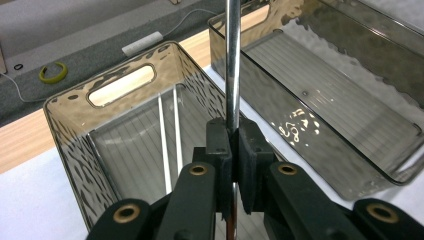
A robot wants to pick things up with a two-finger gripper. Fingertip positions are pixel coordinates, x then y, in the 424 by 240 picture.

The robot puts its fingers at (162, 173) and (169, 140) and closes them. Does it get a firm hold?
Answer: No

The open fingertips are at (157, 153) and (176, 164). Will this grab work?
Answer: No

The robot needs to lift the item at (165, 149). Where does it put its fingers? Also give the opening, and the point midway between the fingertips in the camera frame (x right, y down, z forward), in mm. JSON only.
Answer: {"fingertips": [[150, 148], [179, 139]], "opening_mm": 37, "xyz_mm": [-58, 29, 268]}

